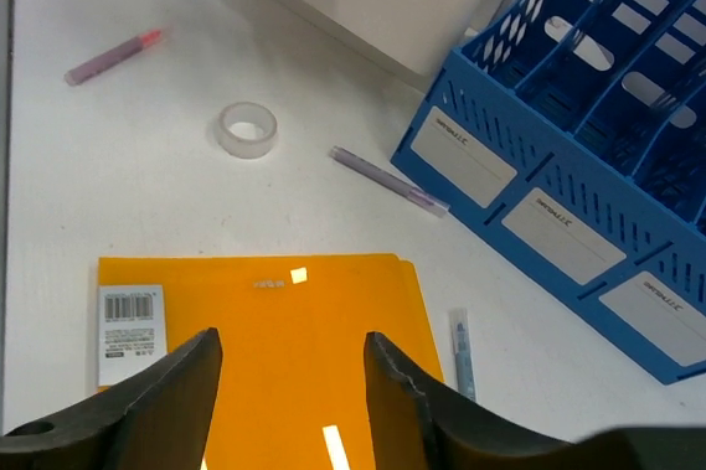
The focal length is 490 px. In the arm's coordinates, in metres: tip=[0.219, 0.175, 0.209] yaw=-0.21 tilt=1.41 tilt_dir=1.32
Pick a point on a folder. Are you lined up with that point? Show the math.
Folder: at (276, 308)
Where the gripper would land if it went straight down: (229, 456)
Offset right in the image ≈ 0.025 m
Offset up in the image ≈ 0.109 m
Image right, in the arm's axes = (cos(yaw), sin(yaw)) = (cos(-0.21), sin(-0.21)) = (0.978, -0.208)
Image up, in the arm's axes = (-sin(yaw), cos(yaw)) = (0.208, 0.978)
Move = offset right × image right + offset up × image up = 0.025 × (0.978, -0.208) + 0.109 × (0.208, 0.978) = (0.047, 0.101) m
Goal = tip + move = (0.219, 0.175) + (0.047, 0.101) = (0.266, 0.276) m
Length of the move = √(0.047² + 0.101²) = 0.111 m
Lined up (within 0.02 m)? 0.111 ≥ 0.02, so no
